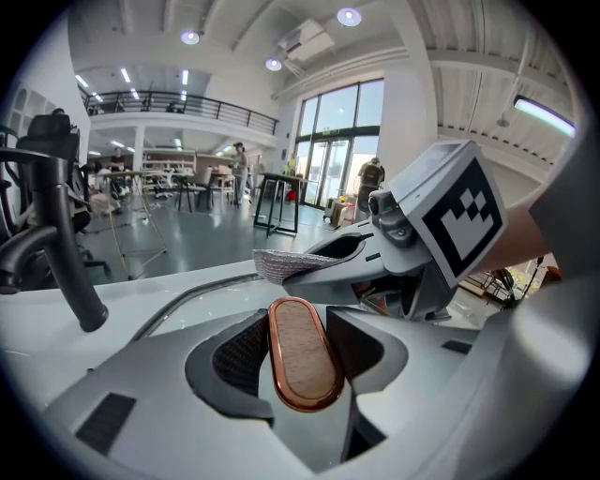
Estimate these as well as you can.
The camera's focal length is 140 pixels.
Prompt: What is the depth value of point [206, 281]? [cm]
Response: 18.3 centimeters

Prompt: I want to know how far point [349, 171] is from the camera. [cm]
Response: 375.1 centimeters

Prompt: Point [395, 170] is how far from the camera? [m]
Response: 2.633 meters

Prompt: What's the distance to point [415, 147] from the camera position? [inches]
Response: 86.5 inches

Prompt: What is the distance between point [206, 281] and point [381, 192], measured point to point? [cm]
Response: 24.3 centimeters

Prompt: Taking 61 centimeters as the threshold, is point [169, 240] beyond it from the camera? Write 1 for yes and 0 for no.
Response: 1

